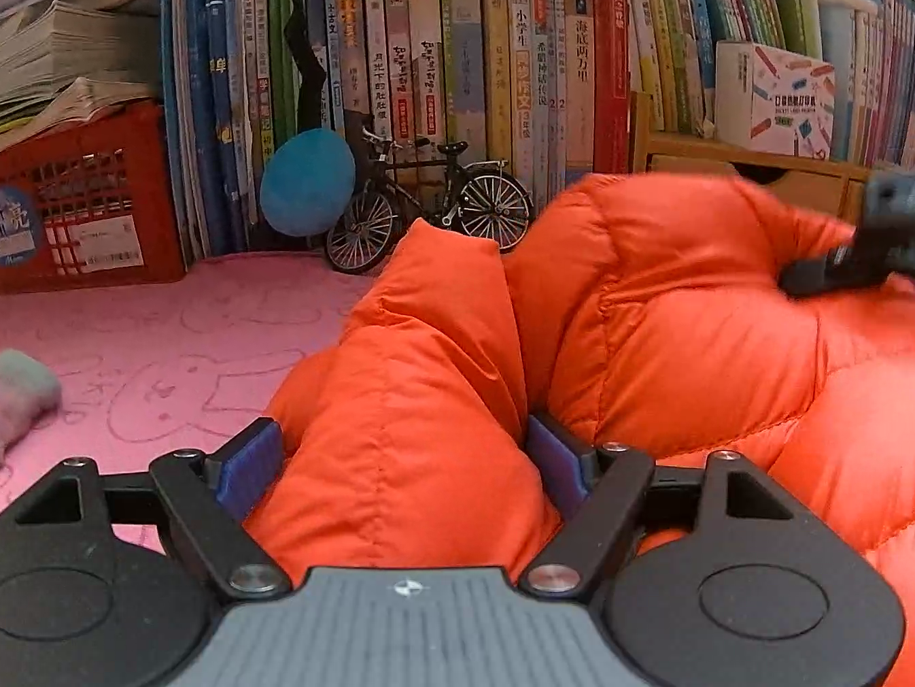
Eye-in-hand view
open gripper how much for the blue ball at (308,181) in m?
0.065 m
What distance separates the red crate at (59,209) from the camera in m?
0.342 m
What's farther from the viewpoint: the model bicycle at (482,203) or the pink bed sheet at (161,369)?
The model bicycle
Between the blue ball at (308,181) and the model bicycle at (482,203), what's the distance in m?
0.133 m
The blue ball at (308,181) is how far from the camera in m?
0.334 m
